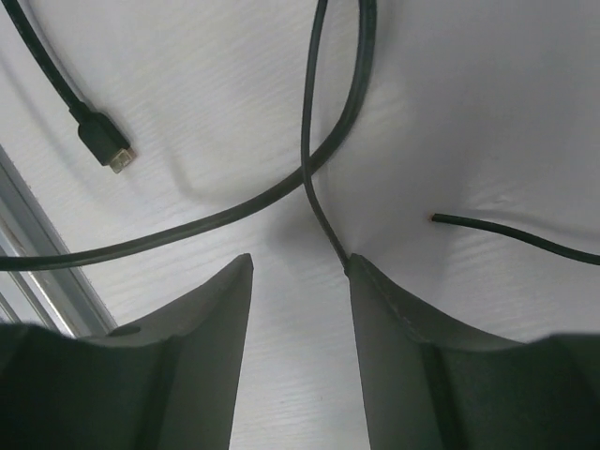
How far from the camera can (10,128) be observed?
18.6 centimetres

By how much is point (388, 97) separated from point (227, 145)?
6.9 centimetres

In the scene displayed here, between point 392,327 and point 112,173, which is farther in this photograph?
point 112,173

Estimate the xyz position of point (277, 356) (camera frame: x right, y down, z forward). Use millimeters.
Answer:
(-14, 70, 190)

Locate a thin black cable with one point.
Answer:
(306, 141)

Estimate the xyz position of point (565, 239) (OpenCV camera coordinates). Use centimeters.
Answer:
(9.6, 0.6, 13.5)

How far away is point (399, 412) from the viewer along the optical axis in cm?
7.5

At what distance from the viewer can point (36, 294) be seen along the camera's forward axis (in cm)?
22.7

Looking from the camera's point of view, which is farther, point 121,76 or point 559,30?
point 121,76

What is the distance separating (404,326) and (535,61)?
0.099 metres

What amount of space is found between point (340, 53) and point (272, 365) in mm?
152

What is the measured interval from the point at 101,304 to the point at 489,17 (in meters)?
0.233

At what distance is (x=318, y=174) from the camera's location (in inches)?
5.93

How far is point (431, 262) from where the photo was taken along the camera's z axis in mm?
151

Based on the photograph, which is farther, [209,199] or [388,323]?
[209,199]

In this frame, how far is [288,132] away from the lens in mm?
147

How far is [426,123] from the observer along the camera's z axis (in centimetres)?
13.3

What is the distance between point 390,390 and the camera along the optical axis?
0.272 feet
